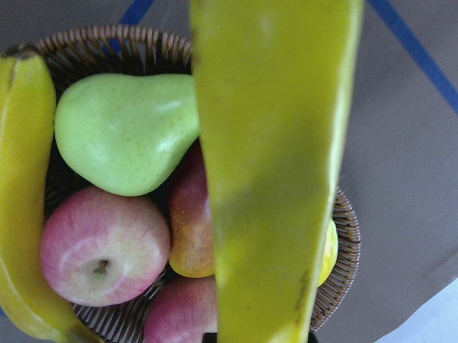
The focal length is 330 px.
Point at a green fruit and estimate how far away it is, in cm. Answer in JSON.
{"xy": [126, 128], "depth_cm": 17.4}
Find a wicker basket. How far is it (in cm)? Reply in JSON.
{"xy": [76, 53], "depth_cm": 19.1}
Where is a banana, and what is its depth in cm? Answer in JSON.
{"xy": [45, 316], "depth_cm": 22.7}
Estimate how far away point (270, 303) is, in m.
0.131
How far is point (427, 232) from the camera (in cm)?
32.6
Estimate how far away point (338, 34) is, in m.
0.130
